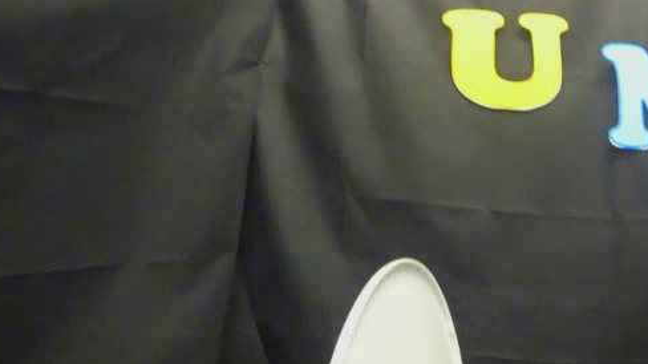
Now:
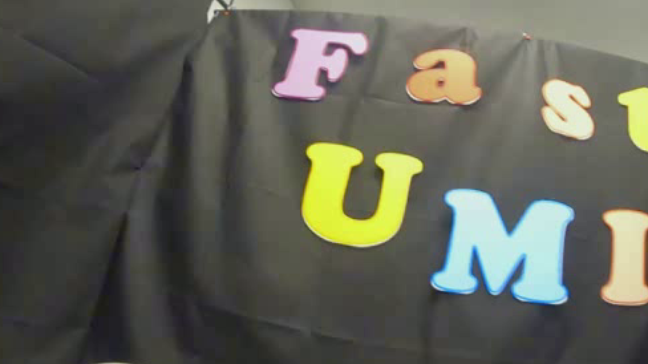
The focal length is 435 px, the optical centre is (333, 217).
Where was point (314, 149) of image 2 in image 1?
[449, 16]
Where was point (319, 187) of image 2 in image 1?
[466, 54]
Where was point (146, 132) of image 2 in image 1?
[256, 27]
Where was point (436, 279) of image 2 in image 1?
[613, 136]
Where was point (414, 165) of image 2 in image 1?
[559, 23]
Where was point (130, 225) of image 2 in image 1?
[262, 125]
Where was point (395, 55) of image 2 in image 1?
out of view
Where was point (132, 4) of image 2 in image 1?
out of view
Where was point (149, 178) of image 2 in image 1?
[271, 72]
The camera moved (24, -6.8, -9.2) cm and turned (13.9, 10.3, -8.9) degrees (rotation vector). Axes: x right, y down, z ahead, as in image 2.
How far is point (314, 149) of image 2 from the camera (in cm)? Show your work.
In image 1: (449, 16)
Lens distortion: too large to triangulate
Depth by eye ≈ 126.1 cm
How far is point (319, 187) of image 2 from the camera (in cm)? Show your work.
In image 1: (466, 54)
Lens distortion: too large to triangulate
Depth by eye ≈ 121.0 cm
